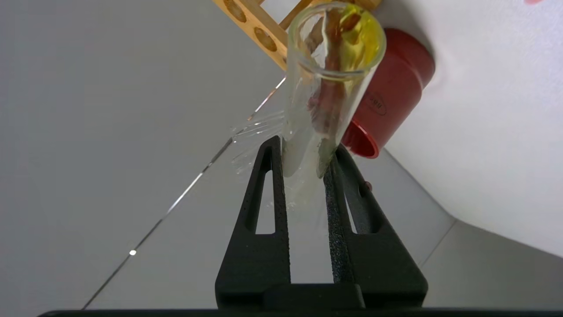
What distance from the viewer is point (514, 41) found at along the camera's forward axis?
0.18m

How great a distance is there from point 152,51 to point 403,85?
1.069 feet

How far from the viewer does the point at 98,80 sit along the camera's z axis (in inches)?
14.76

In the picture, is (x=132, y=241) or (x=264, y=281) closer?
(x=264, y=281)

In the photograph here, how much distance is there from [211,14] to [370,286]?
41.7 cm

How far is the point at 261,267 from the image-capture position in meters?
0.07

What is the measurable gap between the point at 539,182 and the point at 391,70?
0.19 meters

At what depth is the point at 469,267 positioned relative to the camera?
1.798 ft

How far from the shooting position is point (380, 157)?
47.8 cm

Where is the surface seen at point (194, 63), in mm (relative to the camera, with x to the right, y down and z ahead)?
(-118, -130, 397)

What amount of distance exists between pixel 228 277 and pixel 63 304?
47.0 centimetres

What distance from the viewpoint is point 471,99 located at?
24.4 cm

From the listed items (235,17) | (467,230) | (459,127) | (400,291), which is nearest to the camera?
(400,291)

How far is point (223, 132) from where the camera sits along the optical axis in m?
0.42

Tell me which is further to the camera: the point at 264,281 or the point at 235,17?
the point at 235,17

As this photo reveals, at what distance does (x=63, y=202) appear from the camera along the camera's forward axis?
0.38 meters

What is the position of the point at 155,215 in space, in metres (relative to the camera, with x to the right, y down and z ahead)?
(-0.179, 0.087, 0.411)
